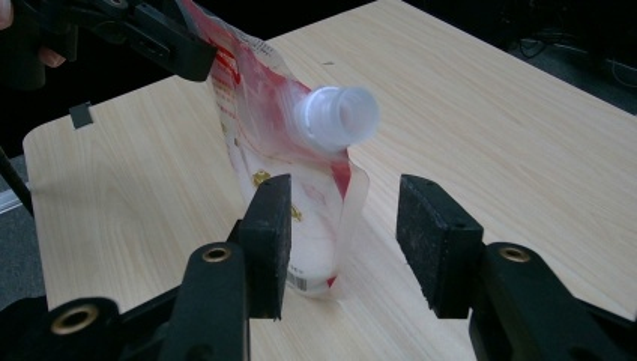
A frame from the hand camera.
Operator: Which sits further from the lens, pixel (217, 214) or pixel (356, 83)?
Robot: Pixel (356, 83)
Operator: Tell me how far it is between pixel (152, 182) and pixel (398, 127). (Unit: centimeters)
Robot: Roughly 27.4 cm
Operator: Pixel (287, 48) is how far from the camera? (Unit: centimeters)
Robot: Roughly 48.1 cm
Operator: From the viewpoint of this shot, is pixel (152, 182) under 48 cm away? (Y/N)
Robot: Y
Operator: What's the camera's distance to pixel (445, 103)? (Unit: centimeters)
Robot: Roughly 39.7 cm
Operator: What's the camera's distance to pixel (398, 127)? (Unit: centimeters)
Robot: Roughly 37.4 cm
